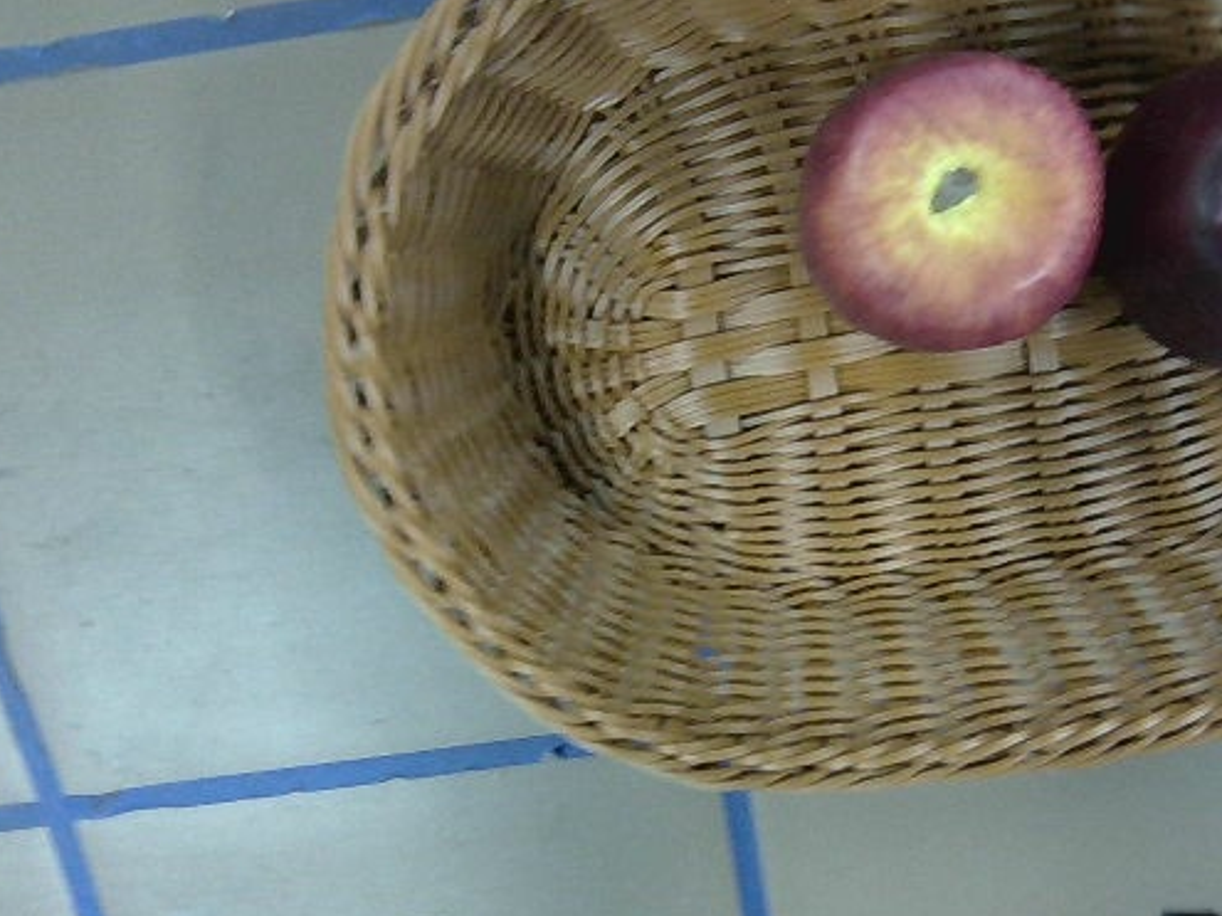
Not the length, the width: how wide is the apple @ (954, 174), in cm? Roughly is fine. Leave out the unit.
7
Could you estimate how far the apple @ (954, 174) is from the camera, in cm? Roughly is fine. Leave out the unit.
27
